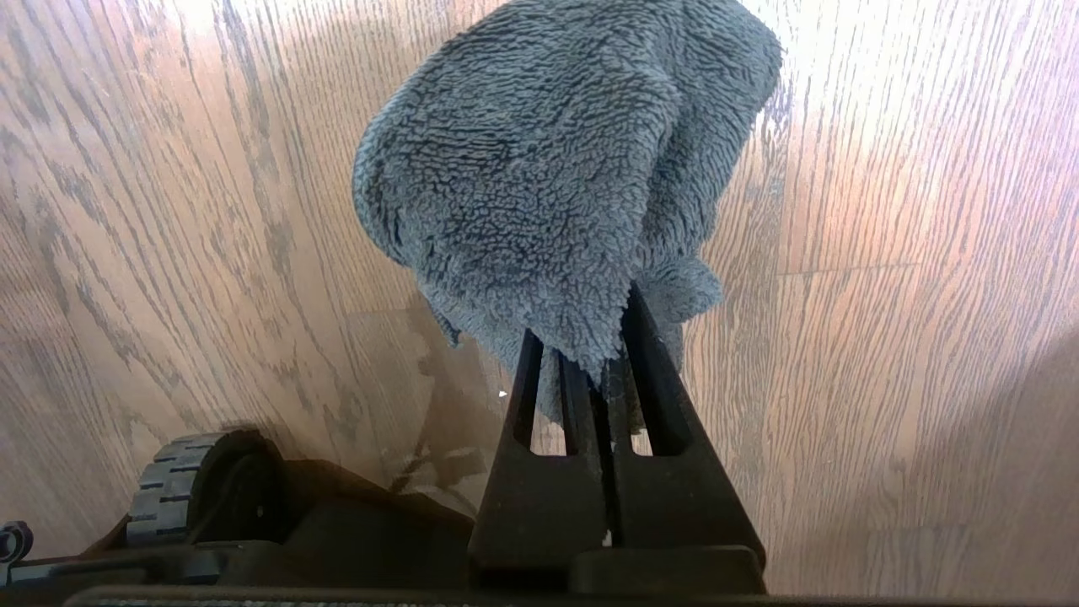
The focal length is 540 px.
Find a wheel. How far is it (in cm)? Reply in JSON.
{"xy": [212, 491], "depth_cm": 45.3}
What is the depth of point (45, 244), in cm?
46.0
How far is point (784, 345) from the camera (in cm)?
48.9
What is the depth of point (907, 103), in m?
0.416
